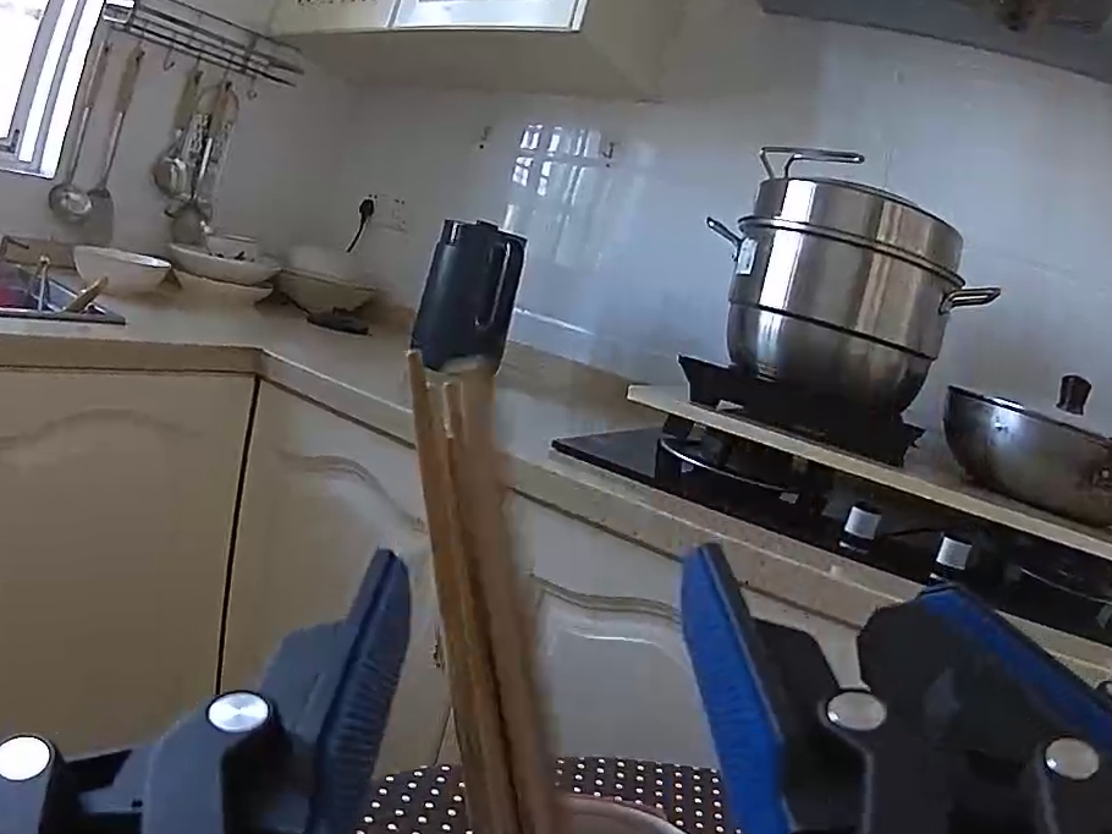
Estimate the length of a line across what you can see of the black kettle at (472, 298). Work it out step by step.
True span ~ 13.6 cm
Endpoints: (424, 286), (512, 308)
Span in the image = sqrt((512 - 424)**2 + (308 - 286)**2) = 91 px
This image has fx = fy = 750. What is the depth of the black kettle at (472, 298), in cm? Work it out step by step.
Distance = focal length * true span / span in the image = 750 * 13.6 / 91 = 112.1 cm
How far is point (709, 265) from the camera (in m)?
1.26
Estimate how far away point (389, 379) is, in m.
0.98
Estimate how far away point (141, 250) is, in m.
1.30
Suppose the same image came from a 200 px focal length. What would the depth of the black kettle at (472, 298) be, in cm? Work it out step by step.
Distance = focal length * true span / span in the image = 200 * 13.6 / 91 = 29.9 cm
